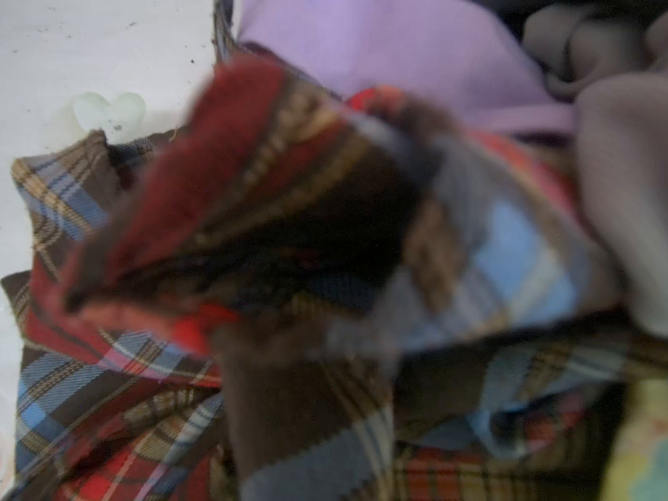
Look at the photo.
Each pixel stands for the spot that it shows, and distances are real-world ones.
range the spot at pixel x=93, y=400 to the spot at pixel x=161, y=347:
6 centimetres
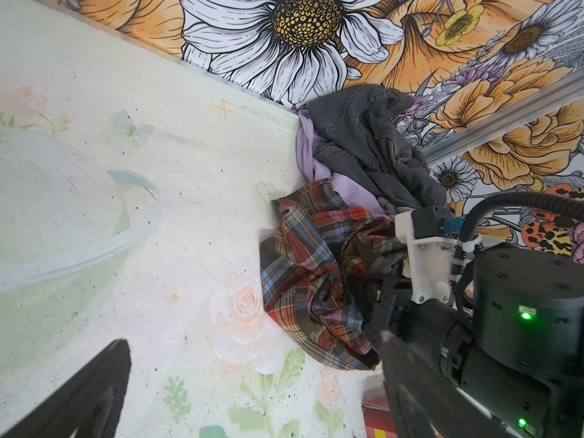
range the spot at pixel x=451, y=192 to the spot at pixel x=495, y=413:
65 centimetres
